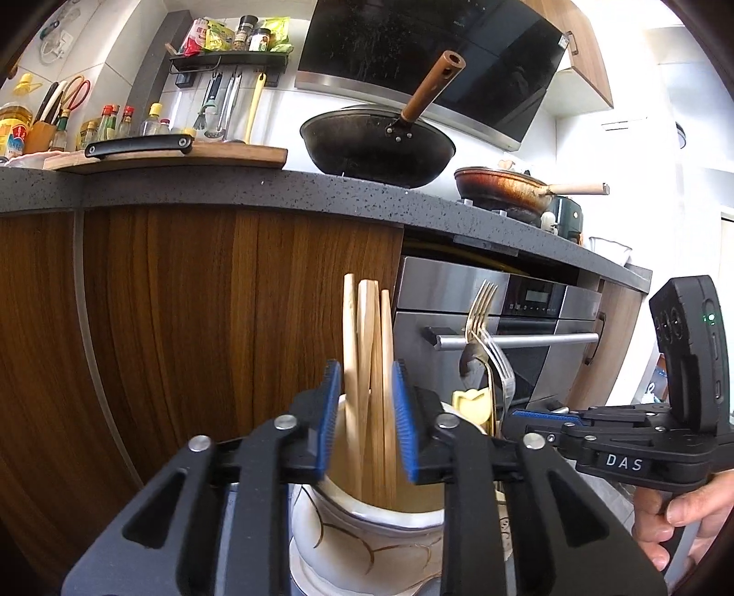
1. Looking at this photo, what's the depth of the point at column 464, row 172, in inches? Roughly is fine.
28in
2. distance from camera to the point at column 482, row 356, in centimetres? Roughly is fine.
18cm
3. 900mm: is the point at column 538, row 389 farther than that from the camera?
no
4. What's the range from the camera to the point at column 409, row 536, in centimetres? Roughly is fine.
7cm
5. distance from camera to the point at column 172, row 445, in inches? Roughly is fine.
14in
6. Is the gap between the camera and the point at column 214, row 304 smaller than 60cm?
yes
